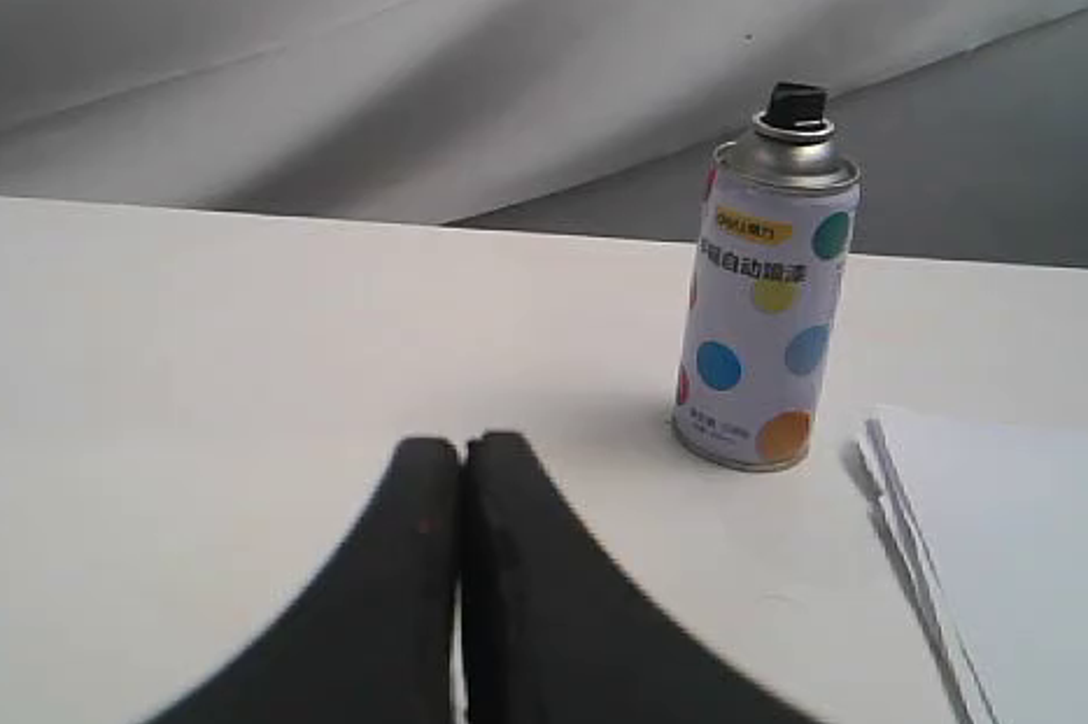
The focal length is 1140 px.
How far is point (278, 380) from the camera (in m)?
0.544
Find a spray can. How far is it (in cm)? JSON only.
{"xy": [779, 187], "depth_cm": 44.0}
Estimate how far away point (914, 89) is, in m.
0.941
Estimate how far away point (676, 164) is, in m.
0.962
